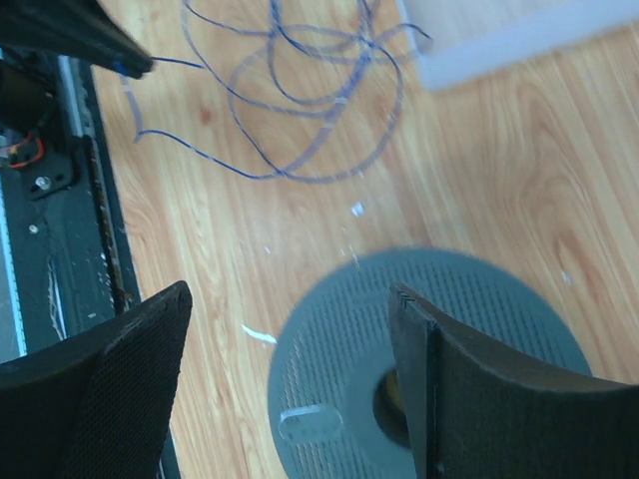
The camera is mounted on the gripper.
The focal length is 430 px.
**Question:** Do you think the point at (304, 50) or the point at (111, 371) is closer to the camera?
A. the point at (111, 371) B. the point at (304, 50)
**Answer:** A

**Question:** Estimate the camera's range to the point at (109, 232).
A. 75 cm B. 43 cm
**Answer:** B

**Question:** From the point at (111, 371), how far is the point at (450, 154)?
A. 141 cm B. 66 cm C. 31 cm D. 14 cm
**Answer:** C

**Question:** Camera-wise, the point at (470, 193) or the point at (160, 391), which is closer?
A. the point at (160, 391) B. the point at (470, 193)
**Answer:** A

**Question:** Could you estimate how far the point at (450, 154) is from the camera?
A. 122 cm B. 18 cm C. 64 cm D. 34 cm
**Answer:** D

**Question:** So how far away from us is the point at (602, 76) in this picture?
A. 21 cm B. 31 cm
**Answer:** B

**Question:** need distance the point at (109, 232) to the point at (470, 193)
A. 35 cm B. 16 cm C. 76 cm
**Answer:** A

